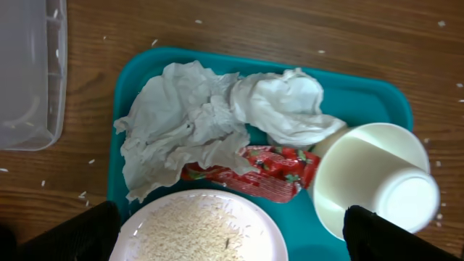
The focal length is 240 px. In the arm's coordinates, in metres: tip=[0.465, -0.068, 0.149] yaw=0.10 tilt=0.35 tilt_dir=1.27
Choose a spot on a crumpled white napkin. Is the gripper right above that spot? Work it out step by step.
Crumpled white napkin: at (193, 119)
Where the gripper would land: (213, 152)
Error right in the image ≈ -0.017 m
Error up in the image ≈ 0.028 m
Image right, in the arm's axes = (cos(yaw), sin(yaw)) = (cos(0.10), sin(0.10)) = (0.995, 0.100)
Image up, in the arm's axes = (-sin(yaw), cos(yaw)) = (-0.100, 0.995)
Move = error right × image right + error up × image up = -0.017 × (0.995, 0.100) + 0.028 × (-0.100, 0.995) = (-0.020, 0.026) m
Goal = tip + move = (0.465, -0.068) + (-0.020, 0.026) = (0.445, -0.042) m
Length of the move = √((-0.020)² + 0.026²) = 0.033 m
Lined up (within 0.02 m)? 0.033 ≥ 0.02, so no
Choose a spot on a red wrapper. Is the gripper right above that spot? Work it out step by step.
Red wrapper: at (270, 166)
Where the gripper would land: (213, 152)
Error right in the image ≈ 0.055 m
Error up in the image ≈ -0.017 m
Image right, in the arm's axes = (cos(yaw), sin(yaw)) = (cos(0.10), sin(0.10)) = (0.995, 0.100)
Image up, in the arm's axes = (-sin(yaw), cos(yaw)) = (-0.100, 0.995)
Move = error right × image right + error up × image up = 0.055 × (0.995, 0.100) + (-0.017) × (-0.100, 0.995) = (0.056, -0.011) m
Goal = tip + move = (0.465, -0.068) + (0.056, -0.011) = (0.521, -0.079) m
Length of the move = √(0.056² + (-0.011)²) = 0.057 m
Lined up (within 0.02 m)? 0.057 ≥ 0.02, so no
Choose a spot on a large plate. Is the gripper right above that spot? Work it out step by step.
Large plate: at (203, 232)
Where the gripper would land: (213, 152)
Error right in the image ≈ -0.008 m
Error up in the image ≈ -0.093 m
Image right, in the arm's axes = (cos(yaw), sin(yaw)) = (cos(0.10), sin(0.10)) = (0.995, 0.100)
Image up, in the arm's axes = (-sin(yaw), cos(yaw)) = (-0.100, 0.995)
Move = error right × image right + error up × image up = -0.008 × (0.995, 0.100) + (-0.093) × (-0.100, 0.995) = (0.001, -0.093) m
Goal = tip + move = (0.465, -0.068) + (0.001, -0.093) = (0.466, -0.161) m
Length of the move = √(0.001² + (-0.093)²) = 0.093 m
Lined up (within 0.02 m)? 0.093 ≥ 0.02, so no
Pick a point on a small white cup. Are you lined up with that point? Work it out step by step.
Small white cup: at (406, 199)
Where the gripper would land: (213, 152)
Error right in the image ≈ 0.147 m
Error up in the image ≈ -0.029 m
Image right, in the arm's axes = (cos(yaw), sin(yaw)) = (cos(0.10), sin(0.10)) = (0.995, 0.100)
Image up, in the arm's axes = (-sin(yaw), cos(yaw)) = (-0.100, 0.995)
Move = error right × image right + error up × image up = 0.147 × (0.995, 0.100) + (-0.029) × (-0.100, 0.995) = (0.149, -0.014) m
Goal = tip + move = (0.465, -0.068) + (0.149, -0.014) = (0.614, -0.082) m
Length of the move = √(0.149² + (-0.014)²) = 0.150 m
Lined up (within 0.02 m)? 0.150 ≥ 0.02, so no
